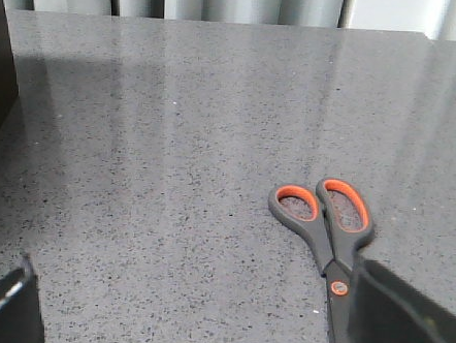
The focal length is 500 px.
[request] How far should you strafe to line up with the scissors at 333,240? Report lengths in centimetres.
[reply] 10.2 centimetres right
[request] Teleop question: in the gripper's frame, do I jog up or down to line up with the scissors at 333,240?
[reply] down
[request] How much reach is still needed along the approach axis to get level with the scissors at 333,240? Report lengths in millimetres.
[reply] 224 millimetres
